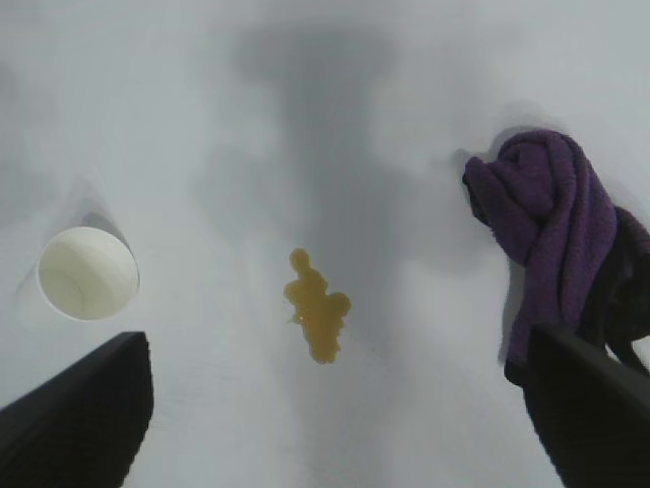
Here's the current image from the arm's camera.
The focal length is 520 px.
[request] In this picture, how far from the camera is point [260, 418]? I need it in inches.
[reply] About 13.8 inches.
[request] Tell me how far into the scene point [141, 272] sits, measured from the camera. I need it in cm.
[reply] About 39.7 centimeters.
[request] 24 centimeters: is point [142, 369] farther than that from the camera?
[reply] No.
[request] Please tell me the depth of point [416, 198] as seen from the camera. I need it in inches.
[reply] About 11.8 inches.
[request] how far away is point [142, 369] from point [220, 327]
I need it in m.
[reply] About 0.253 meters.
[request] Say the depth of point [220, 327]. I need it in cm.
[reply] About 36.5 centimeters.
